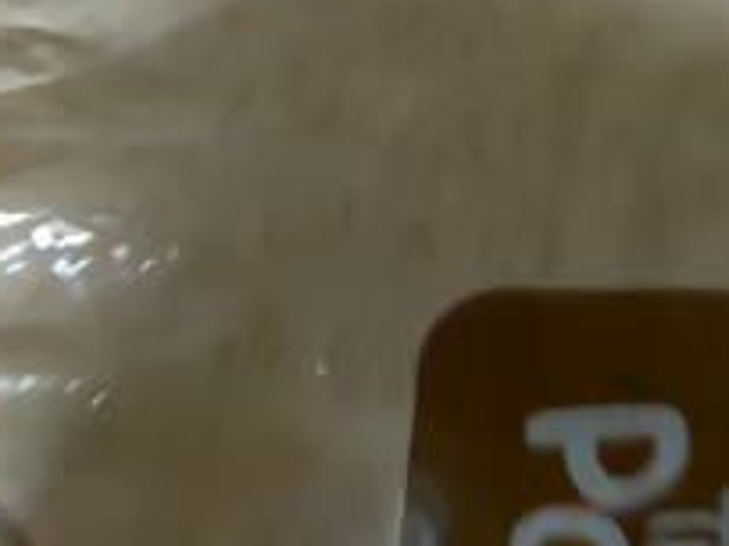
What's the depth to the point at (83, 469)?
Approximately 9.9 cm.

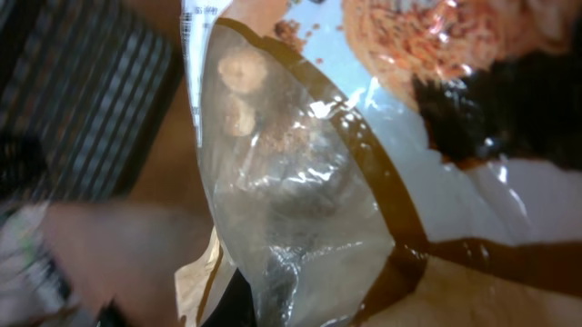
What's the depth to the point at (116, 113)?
Approximately 51.2 cm.

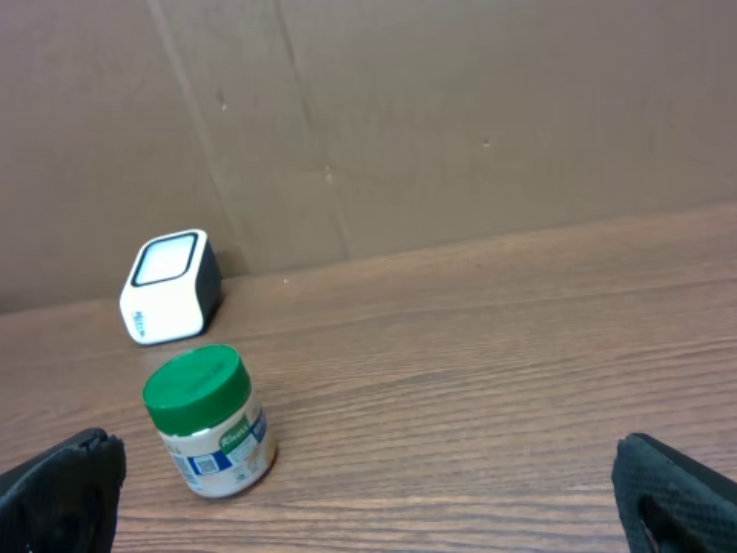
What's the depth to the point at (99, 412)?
Approximately 47.3 cm.

